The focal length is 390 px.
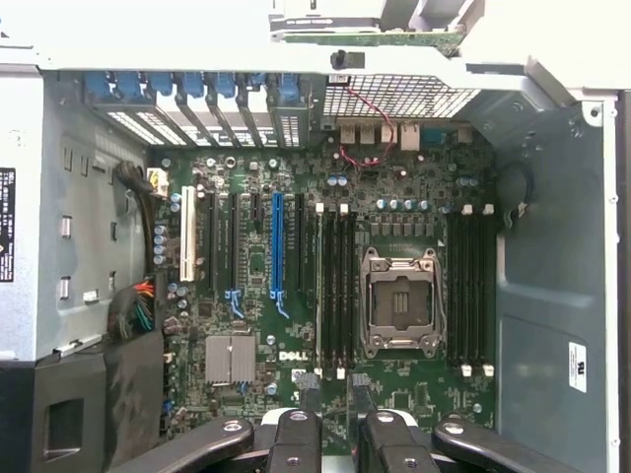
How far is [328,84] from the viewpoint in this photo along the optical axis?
24.0 cm

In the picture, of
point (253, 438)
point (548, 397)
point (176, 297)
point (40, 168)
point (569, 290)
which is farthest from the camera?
point (176, 297)

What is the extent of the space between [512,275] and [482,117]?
142 millimetres

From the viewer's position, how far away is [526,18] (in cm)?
25.7

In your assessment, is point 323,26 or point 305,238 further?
point 305,238

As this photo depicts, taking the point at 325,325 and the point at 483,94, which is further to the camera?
the point at 325,325

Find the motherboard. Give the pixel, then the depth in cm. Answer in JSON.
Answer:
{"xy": [394, 207], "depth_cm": 35.9}

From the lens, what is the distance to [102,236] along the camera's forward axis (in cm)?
28.5

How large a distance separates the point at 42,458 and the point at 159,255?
0.580 feet

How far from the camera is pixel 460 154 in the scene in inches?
14.60

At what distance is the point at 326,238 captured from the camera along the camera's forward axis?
1.189 feet

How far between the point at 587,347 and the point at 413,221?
0.554 feet

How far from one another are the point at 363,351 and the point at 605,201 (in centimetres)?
22.4

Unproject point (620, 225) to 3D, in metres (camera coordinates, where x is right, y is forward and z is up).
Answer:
(0.176, 0.221, 0.009)

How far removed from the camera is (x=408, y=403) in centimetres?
36.2

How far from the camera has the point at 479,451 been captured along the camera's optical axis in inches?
3.60

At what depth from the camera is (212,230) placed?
0.354 meters

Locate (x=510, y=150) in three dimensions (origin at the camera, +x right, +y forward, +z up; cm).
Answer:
(16.8, 33.1, 7.8)
